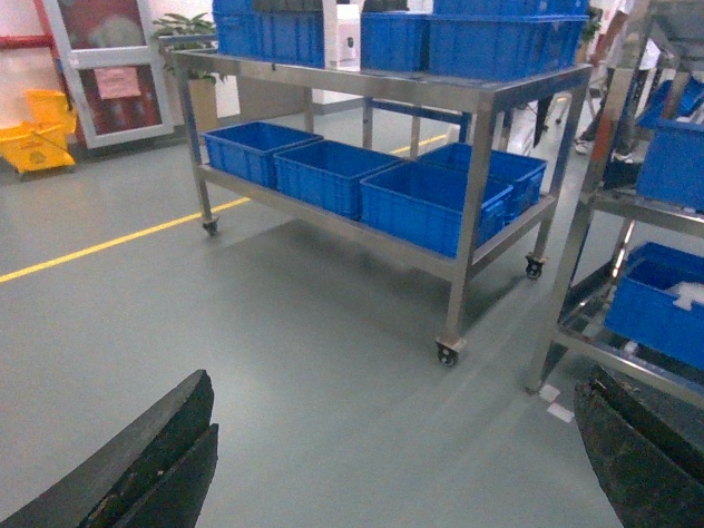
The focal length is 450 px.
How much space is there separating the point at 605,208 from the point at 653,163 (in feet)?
0.461

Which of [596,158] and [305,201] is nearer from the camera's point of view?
[596,158]

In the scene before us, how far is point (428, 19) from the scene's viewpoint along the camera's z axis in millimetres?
1415

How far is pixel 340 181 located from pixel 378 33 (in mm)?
503

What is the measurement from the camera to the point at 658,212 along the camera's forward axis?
3.261 feet

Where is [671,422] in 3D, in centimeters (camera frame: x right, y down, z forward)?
(5.9, 2.9, 8.1)

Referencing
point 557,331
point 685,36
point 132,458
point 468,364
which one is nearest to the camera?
point 132,458

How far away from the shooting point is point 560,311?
49.49 inches

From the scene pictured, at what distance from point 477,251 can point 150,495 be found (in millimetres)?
1424

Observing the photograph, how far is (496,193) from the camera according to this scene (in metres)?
1.580

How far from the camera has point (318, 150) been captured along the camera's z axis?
2027mm

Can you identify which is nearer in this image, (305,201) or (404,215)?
(404,215)

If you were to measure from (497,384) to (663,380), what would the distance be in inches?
18.71

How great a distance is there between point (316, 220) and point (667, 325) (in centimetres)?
116.5

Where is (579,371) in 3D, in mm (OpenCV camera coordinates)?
(777, 368, 1510)

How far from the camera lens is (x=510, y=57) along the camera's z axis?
51.25 inches

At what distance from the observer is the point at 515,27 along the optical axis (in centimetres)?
126.2

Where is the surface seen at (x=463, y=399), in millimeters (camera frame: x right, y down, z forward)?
(353, 429, 1406)

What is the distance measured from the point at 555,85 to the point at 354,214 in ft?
2.503

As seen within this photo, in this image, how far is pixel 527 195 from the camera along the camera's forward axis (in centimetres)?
167.5

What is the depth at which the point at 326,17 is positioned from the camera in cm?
146.0

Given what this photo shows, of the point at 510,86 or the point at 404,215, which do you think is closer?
the point at 510,86

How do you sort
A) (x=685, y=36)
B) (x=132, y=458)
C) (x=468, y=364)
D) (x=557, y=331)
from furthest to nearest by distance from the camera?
(x=468, y=364) > (x=557, y=331) > (x=685, y=36) > (x=132, y=458)
